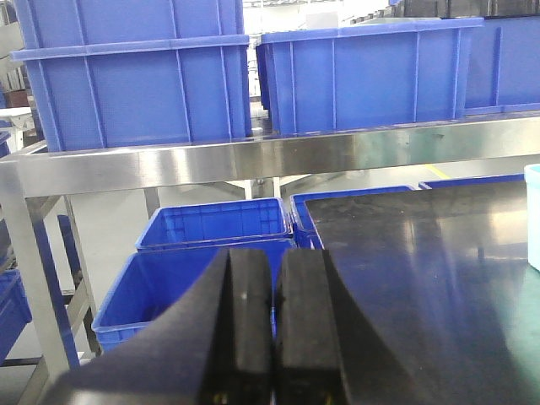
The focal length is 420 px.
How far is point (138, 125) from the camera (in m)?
0.662
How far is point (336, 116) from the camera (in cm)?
68.8
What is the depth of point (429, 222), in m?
0.542
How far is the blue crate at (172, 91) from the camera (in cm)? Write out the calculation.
True span ≈ 32.6 cm
Edges: (36, 101), (247, 86)
Span in pixels = √((247 - 36)² + (101 - 86)²) = 212 px
Depth = focal length × true span / span in pixels = 420 × 32.6 / 212 = 64.6 cm
